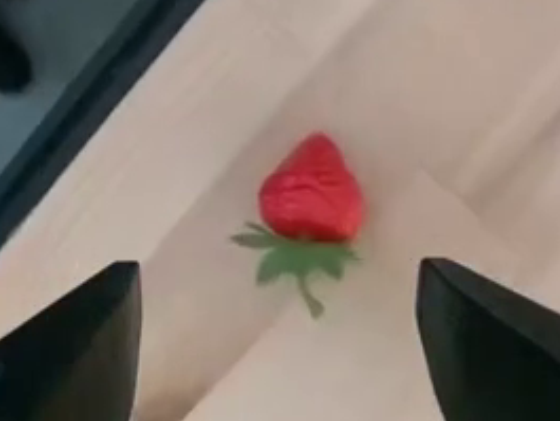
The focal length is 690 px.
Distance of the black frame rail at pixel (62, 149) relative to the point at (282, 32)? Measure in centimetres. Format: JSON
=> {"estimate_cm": 9.0}
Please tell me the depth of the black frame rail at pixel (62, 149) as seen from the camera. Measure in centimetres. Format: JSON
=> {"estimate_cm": 24.5}
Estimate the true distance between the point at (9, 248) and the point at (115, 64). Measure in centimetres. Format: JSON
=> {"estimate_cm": 8.0}
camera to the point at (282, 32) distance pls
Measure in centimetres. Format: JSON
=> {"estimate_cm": 22.8}
